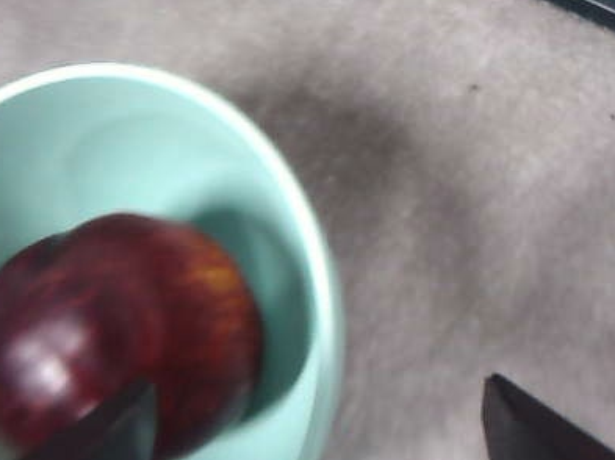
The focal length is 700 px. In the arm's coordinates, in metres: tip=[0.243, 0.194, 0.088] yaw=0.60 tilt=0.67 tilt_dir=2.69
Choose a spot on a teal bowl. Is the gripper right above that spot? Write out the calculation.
Teal bowl: at (69, 146)
Where the gripper would land: (337, 398)
Gap right in the picture: about -0.073 m
Gap up in the picture: about 0.060 m
Picture right, in the arm's axes = (cos(yaw), sin(yaw)) = (cos(0.60), sin(0.60)) = (0.825, 0.565)
Picture up, in the arm's axes = (-sin(yaw), cos(yaw)) = (-0.565, 0.825)
Move = gap right * picture right + gap up * picture up = -0.073 * (0.825, 0.565) + 0.060 * (-0.565, 0.825) = (-0.094, 0.008) m
Target = tip + move = (0.243, 0.194) + (-0.094, 0.008) = (0.149, 0.202) m
Length of the move = sqrt((-0.094)^2 + 0.008^2) = 0.094 m
Lined up (within 0.02 m)? 0.094 >= 0.02, so no
